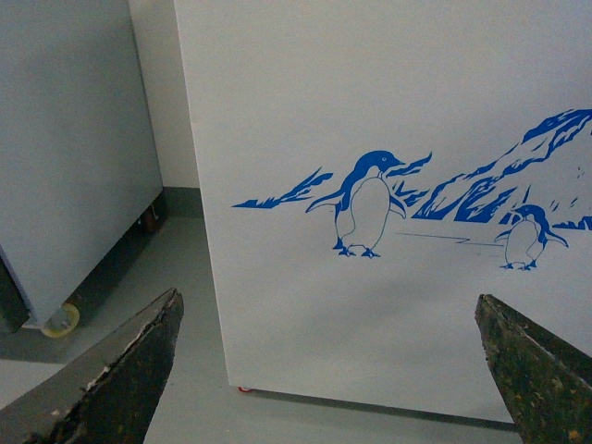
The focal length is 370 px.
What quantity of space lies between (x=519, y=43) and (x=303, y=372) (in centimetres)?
47.8

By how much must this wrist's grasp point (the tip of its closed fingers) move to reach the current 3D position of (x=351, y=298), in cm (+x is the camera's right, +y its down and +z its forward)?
(6.0, 6.7, 35.9)

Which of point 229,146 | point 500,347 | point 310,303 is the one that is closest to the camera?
point 500,347

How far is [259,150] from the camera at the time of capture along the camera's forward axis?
377mm

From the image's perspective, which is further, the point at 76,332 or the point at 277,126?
the point at 76,332

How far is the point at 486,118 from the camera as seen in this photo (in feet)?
1.082

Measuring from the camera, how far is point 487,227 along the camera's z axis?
1.258 feet

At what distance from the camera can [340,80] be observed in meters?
0.333

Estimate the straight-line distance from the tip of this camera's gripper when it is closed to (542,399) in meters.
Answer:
0.052

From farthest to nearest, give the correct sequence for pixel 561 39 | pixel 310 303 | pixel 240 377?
pixel 240 377
pixel 310 303
pixel 561 39

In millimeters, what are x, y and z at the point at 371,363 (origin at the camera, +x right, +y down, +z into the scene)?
(106, 190, 517)

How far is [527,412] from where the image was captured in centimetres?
8.2

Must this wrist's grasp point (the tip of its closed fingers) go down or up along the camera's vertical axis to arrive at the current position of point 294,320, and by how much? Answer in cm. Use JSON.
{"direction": "down", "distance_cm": 10.3}

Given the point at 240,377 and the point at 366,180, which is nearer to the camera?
the point at 366,180

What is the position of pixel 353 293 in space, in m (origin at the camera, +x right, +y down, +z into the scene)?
(0.072, 0.082, 0.457)

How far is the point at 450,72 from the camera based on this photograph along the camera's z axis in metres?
0.317

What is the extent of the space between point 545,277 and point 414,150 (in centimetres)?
21.4

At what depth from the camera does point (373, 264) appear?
0.430 meters

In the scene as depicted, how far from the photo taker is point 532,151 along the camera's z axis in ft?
1.107

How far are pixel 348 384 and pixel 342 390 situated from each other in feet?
0.064

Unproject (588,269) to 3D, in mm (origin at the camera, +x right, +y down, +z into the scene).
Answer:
(315, 45, 393)

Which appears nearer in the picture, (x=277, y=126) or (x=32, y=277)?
(x=277, y=126)

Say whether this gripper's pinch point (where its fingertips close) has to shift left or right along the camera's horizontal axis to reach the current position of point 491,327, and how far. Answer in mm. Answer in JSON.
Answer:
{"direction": "right", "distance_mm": 42}

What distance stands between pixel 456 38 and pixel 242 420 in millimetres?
584

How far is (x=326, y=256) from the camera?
43.4 centimetres

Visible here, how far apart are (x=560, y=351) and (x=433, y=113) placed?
11.69 inches

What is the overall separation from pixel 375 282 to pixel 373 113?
201 millimetres
